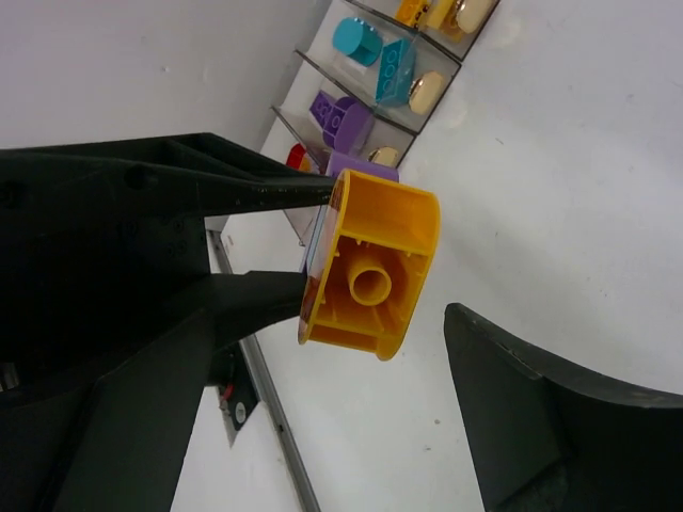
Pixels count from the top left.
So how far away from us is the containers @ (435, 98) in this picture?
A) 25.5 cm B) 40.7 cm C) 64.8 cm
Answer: B)
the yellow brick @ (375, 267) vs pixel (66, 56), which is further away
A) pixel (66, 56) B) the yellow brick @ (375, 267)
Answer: A)
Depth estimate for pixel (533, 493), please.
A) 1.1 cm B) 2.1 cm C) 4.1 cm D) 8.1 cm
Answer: D)
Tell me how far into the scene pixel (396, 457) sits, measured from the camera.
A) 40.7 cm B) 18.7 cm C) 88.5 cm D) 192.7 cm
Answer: A)
